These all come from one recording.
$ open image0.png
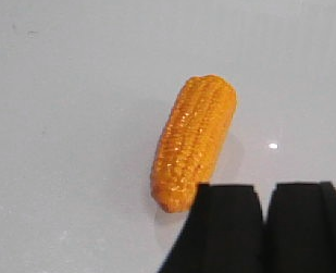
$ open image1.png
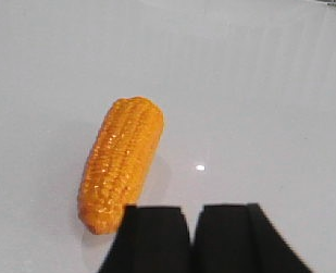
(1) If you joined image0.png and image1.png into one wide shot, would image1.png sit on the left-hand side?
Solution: no
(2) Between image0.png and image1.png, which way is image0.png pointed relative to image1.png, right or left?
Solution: left
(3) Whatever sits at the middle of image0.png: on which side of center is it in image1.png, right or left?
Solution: left
